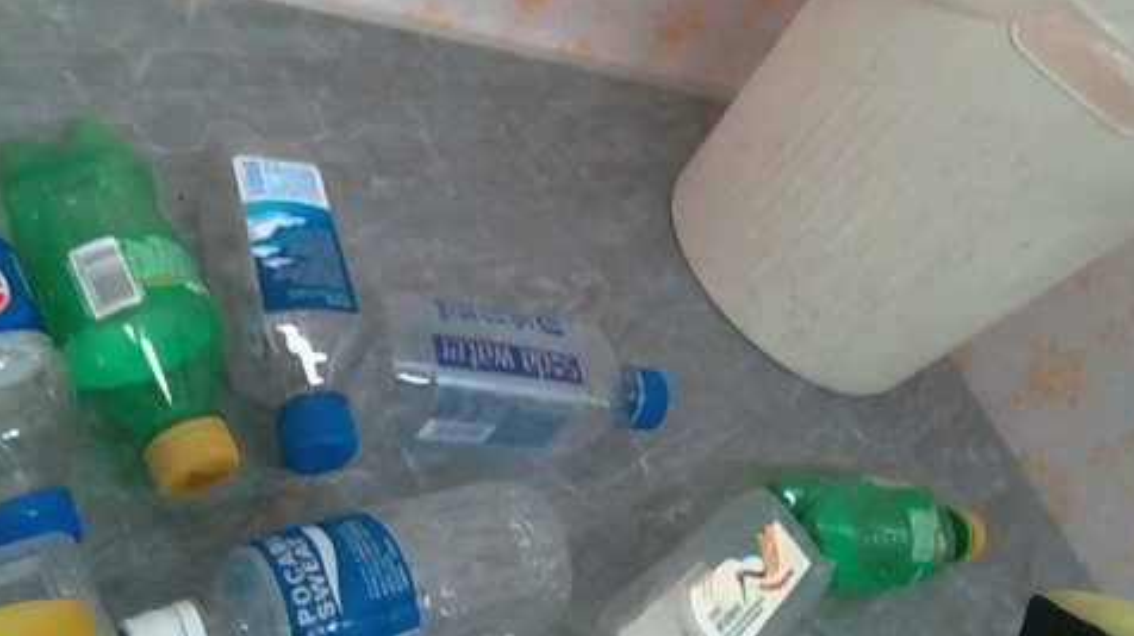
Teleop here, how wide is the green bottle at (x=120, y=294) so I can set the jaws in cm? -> Around 5 centimeters.
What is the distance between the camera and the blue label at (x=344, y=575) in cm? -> Around 31 centimeters.
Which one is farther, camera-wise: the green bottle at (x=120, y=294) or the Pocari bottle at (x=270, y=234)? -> The Pocari bottle.
